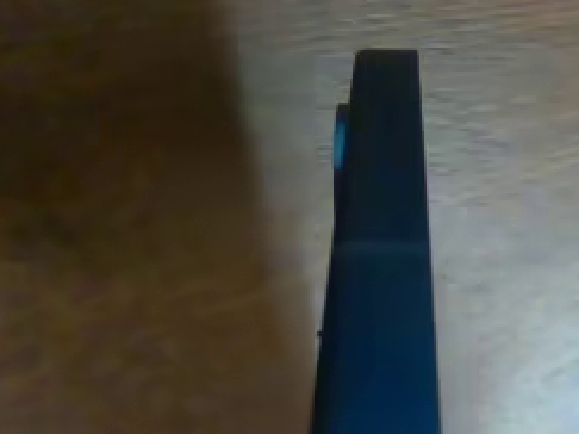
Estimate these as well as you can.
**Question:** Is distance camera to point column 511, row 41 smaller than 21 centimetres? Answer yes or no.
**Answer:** yes

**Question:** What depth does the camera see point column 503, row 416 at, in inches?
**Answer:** It's 7.1 inches away.

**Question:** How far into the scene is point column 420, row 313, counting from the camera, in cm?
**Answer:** About 7.1 centimetres from the camera.

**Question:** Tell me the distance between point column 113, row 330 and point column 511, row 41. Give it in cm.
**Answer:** They're about 8.4 centimetres apart.

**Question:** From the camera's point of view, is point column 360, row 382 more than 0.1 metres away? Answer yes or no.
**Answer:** no

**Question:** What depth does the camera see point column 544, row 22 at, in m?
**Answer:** Around 0.141 metres.

